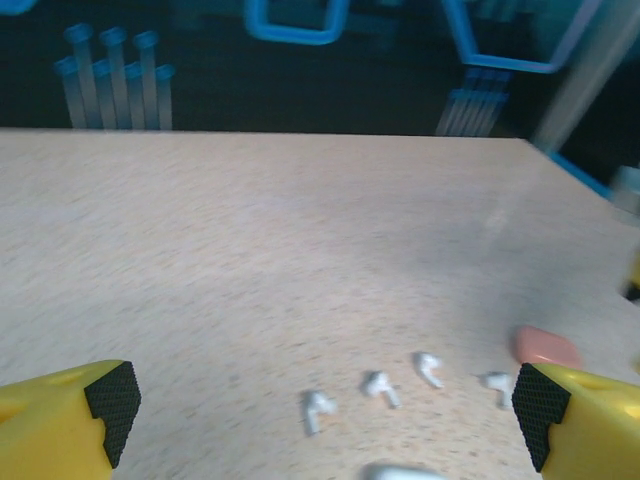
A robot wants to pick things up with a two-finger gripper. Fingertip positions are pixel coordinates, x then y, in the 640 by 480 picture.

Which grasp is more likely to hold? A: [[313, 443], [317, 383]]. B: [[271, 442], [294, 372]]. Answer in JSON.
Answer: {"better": "A", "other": "misses"}

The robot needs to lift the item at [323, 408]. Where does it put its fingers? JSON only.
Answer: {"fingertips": [[310, 369], [321, 460]]}

